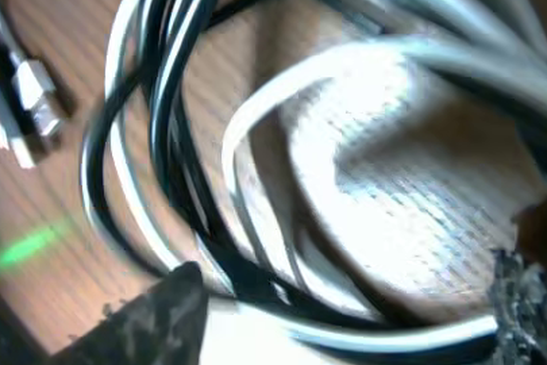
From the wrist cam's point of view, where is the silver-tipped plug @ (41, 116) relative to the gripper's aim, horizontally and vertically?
0.116 m to the left / 0.011 m up.
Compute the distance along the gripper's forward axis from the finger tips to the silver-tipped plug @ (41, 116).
0.086 m.
